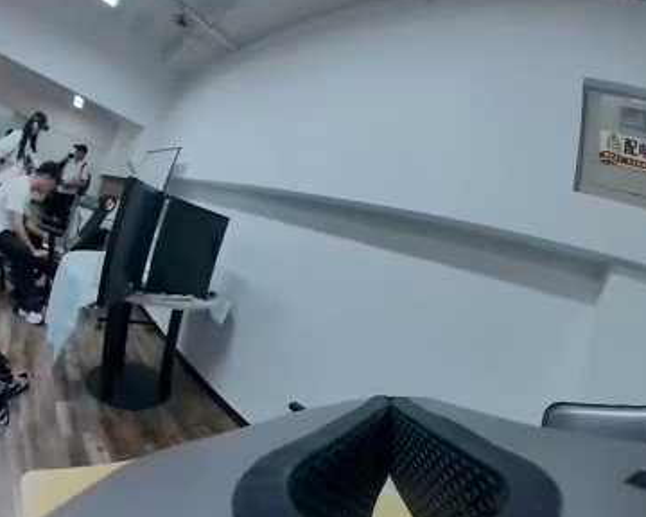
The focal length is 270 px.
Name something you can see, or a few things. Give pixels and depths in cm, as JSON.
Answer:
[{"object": "white wall", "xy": [438, 164], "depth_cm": 100.7}]

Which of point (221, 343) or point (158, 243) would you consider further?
point (221, 343)

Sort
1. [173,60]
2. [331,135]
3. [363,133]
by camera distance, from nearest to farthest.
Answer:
[363,133] < [331,135] < [173,60]

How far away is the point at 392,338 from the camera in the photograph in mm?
1123

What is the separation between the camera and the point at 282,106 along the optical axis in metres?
1.79

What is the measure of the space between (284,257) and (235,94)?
1.77 metres

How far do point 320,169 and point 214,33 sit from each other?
2.58 m

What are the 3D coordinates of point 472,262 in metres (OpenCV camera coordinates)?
(0.598, 0.017, 0.978)

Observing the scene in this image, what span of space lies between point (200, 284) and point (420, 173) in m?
1.27

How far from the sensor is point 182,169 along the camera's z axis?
256.3cm

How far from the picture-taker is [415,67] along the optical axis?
3.951ft

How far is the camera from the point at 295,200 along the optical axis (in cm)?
168.2

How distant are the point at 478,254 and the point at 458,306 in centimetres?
23.0

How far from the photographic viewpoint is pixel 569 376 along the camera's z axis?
2.170 feet

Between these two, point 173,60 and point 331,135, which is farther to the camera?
point 173,60

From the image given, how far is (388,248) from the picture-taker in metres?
1.23

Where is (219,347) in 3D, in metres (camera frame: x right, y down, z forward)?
(-0.725, 0.602, 1.833)

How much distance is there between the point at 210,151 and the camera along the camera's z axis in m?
2.27
